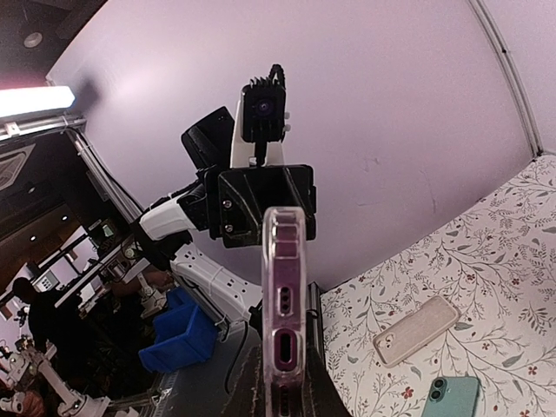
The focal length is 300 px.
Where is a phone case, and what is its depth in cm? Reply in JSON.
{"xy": [420, 327], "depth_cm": 43.4}
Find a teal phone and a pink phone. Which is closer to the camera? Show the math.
Teal phone: pixel (453, 397), depth: about 28.9 cm
Pink phone: pixel (284, 280), depth: about 7.4 cm
Depths: 7.4 < 28.9
Closer to the camera: pink phone
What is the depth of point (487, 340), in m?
0.328
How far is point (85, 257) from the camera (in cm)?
333.9
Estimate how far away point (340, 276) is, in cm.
76.3
